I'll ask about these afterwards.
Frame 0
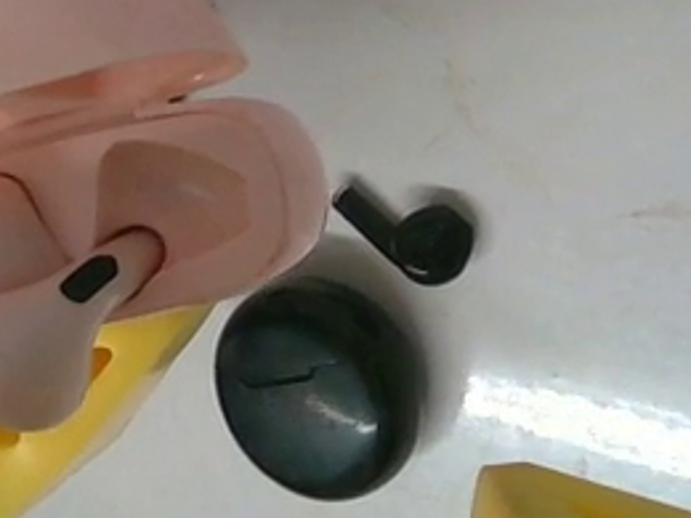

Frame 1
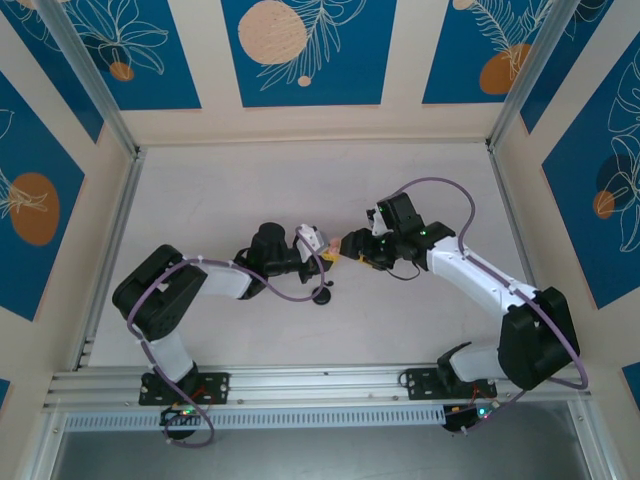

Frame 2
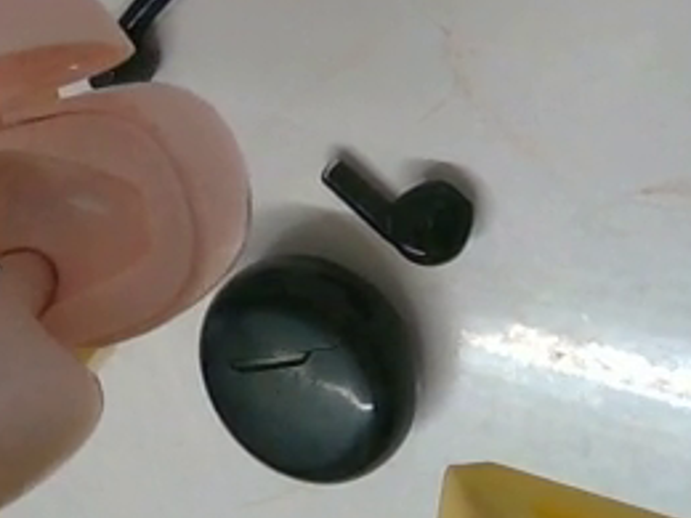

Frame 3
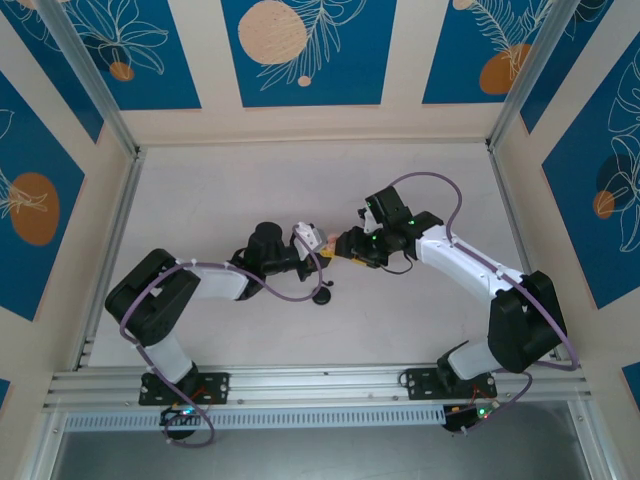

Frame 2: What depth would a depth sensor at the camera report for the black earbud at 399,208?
Approximately 0.21 m.
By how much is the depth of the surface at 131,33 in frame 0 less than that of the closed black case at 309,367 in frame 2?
0.13 m.
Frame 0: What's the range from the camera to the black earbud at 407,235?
Approximately 0.22 m.
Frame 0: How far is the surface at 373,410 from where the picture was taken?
Approximately 0.22 m.
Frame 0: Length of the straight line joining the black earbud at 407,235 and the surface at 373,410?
Approximately 0.04 m.
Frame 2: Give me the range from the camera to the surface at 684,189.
Approximately 0.19 m.
